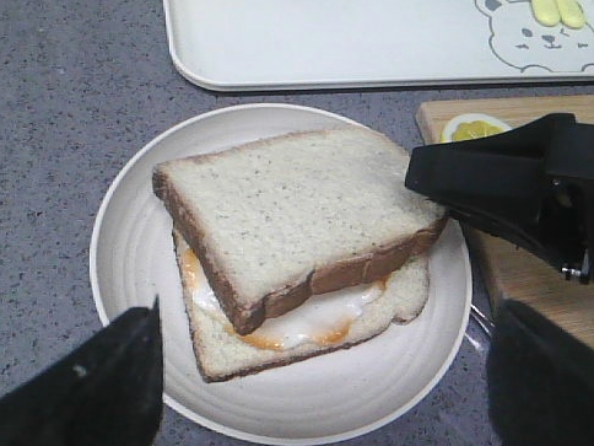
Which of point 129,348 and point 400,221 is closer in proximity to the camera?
point 129,348

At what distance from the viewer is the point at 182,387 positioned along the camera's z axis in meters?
0.28

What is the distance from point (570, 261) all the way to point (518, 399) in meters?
0.17

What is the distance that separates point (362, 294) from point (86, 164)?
0.577ft

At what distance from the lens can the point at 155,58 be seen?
0.41 meters

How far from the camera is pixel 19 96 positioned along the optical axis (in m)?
0.37

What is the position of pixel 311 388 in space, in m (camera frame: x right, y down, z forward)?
(0.007, 0.082, 0.301)

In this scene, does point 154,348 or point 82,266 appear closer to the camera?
point 154,348

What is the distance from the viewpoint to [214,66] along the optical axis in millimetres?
408

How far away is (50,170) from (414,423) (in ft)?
0.79

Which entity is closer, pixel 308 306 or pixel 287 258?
pixel 287 258

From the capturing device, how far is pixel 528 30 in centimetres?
48.4

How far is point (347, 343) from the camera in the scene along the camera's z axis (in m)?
0.30

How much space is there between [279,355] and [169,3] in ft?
0.89

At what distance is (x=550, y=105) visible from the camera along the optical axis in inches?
16.53

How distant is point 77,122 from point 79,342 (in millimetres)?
139

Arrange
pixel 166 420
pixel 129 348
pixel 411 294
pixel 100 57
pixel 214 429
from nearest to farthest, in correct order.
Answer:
pixel 129 348, pixel 214 429, pixel 166 420, pixel 411 294, pixel 100 57

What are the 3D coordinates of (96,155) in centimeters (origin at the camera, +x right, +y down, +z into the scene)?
(-11.7, -4.0, 35.8)

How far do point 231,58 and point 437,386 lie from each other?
25.2cm

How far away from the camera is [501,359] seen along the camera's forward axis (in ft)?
0.34

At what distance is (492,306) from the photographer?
1.117 ft

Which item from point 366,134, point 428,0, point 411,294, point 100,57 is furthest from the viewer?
point 428,0

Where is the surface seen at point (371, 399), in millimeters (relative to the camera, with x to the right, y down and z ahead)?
(36, 85, 294)
